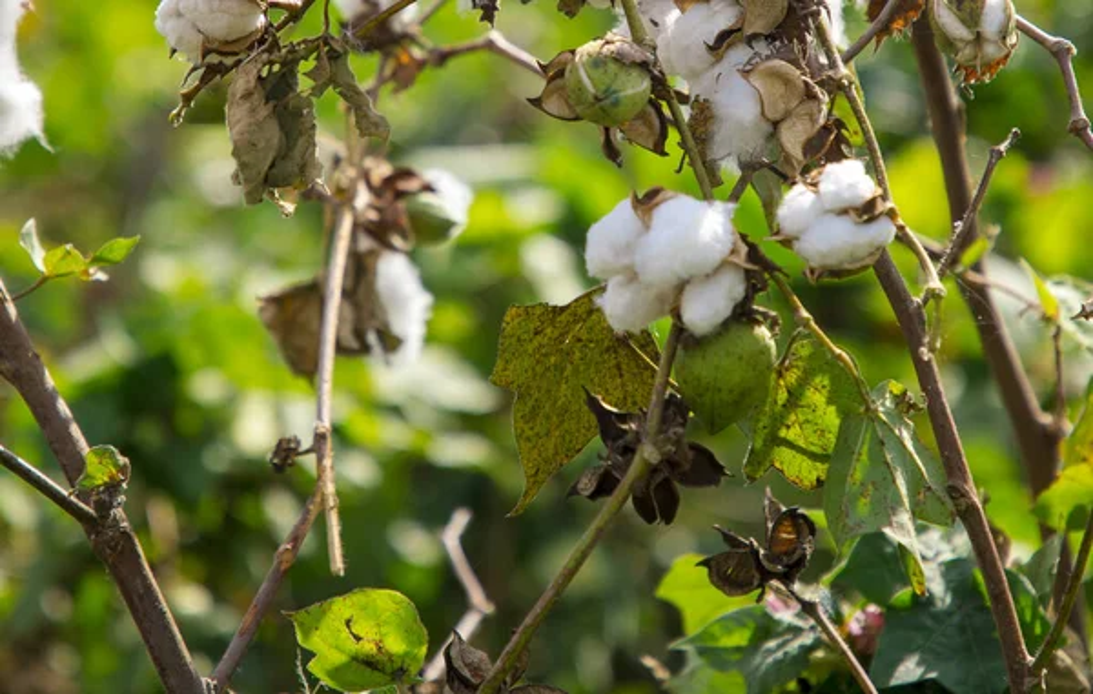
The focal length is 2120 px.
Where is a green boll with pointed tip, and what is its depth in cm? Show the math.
Location: (725, 372)
Edges: (694, 414), (764, 325)
Apparent size = √((764 - 694)² + (414 - 325)²) = 113 px
Physical size ≈ 4.0 cm
Distance from the camera = focal length × physical size / apparent size = 2120 × 4.0 / 113 = 75.0 cm
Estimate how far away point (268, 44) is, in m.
0.82
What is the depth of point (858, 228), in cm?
74.9
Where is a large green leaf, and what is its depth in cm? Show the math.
Location: (561, 379)
Edges: (512, 512), (592, 294)
Apparent size = √((592 - 512)² + (512 - 294)²) = 232 px
Physical size ≈ 9.2 cm
Distance from the camera = focal length × physical size / apparent size = 2120 × 9.2 / 232 = 84.1 cm
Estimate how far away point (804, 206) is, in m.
0.75
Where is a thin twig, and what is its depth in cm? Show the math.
Location: (326, 381)
Edges: (330, 571), (341, 206)
Apparent size = √((341 - 330)² + (571 - 206)²) = 365 px
Physical size ≈ 17.6 cm
Distance from the camera = focal length × physical size / apparent size = 2120 × 17.6 / 365 = 102.2 cm
